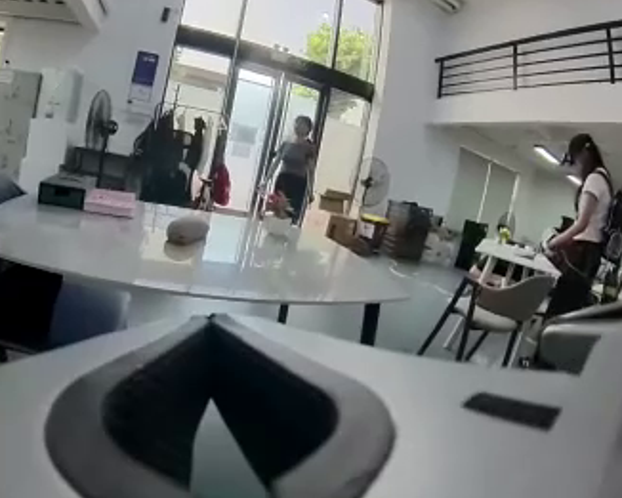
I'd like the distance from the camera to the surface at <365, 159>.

Approx. 486 centimetres

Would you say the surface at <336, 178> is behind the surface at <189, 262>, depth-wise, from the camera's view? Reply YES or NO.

YES

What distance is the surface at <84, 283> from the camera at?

Approx. 85 centimetres

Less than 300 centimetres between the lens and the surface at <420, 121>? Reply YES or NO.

NO

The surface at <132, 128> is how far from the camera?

Approx. 290 centimetres

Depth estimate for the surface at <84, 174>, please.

Approx. 266 centimetres

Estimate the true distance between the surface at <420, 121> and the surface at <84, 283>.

Approx. 563 centimetres

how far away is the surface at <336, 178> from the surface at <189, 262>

Approx. 457 centimetres

